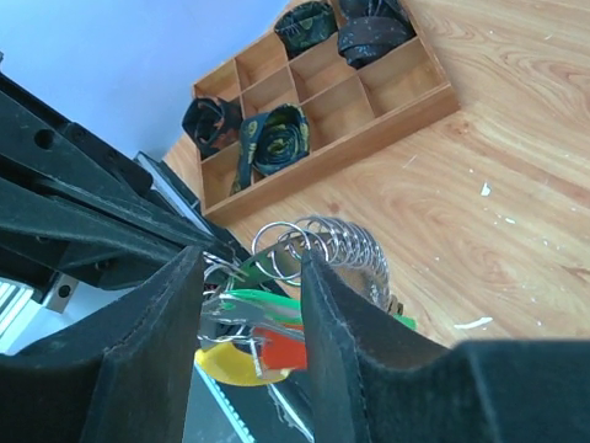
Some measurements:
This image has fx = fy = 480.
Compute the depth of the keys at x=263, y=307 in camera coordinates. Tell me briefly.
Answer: It's 18 centimetres away.
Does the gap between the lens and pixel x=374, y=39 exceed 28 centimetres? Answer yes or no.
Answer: Yes.
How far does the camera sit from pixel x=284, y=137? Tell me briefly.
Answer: Estimated at 62 centimetres.
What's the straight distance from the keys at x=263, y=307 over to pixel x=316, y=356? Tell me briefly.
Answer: ~8 centimetres
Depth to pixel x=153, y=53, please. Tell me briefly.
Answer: Somewhere near 77 centimetres.
